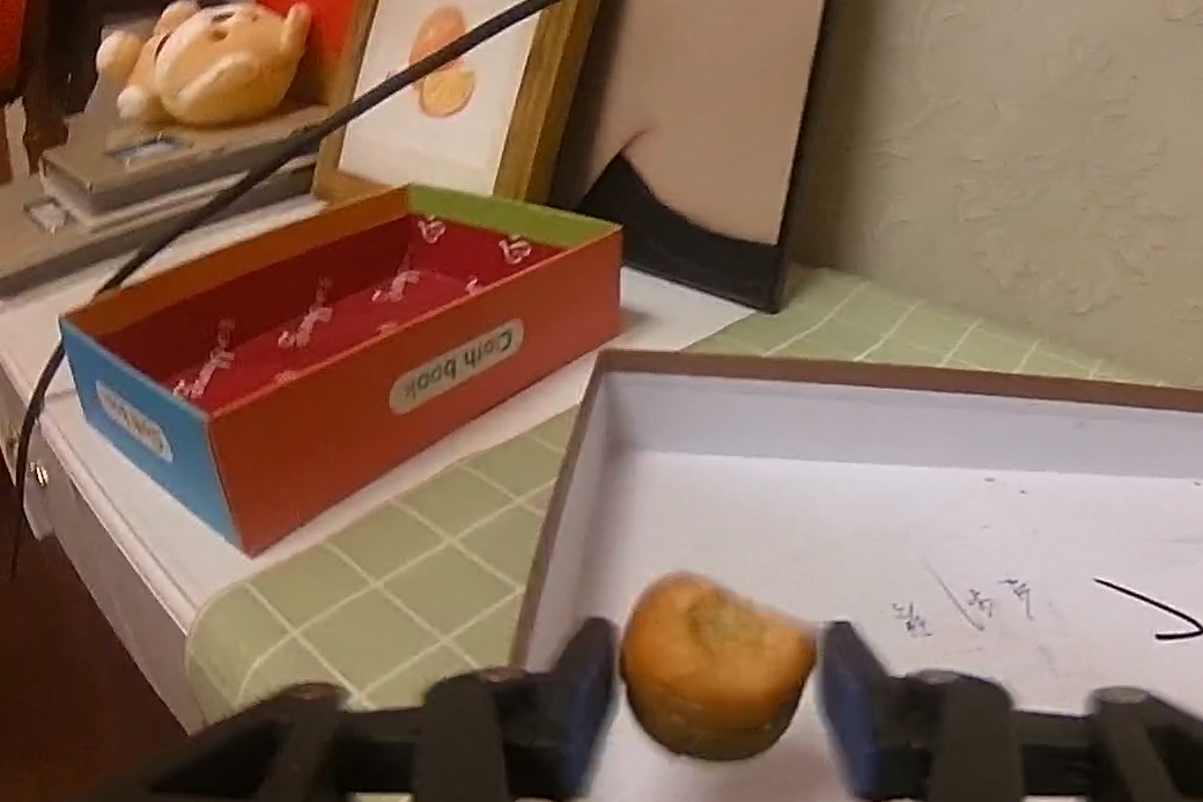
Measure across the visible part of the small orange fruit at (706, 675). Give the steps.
Actual size ≈ 3.0 cm
Edges: (672, 753), (742, 597)
Apparent size = √((742 - 672)² + (753 - 597)²) = 171 px
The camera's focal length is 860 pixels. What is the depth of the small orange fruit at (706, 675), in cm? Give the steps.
Depth = focal length × actual size / apparent size = 860 × 3.0 / 171 = 15.1 cm
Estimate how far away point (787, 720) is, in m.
0.143
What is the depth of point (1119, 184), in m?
0.445
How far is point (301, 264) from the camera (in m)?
0.446
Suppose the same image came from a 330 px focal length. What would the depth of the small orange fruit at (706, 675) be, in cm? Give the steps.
Depth = focal length × actual size / apparent size = 330 × 3.0 / 171 = 5.8 cm
